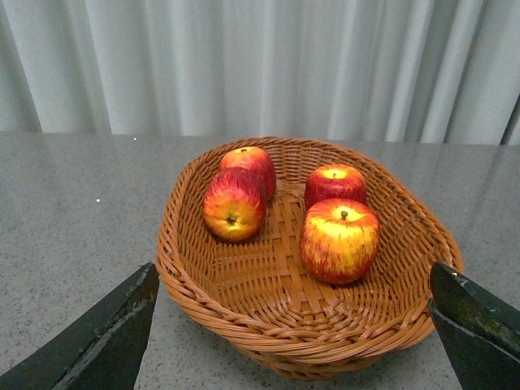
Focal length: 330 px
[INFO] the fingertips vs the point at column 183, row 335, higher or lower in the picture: higher
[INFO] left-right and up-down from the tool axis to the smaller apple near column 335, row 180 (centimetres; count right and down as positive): [6.9, 8.1]
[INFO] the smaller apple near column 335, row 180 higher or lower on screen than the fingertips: higher
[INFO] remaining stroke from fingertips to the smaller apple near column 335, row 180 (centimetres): 22.2
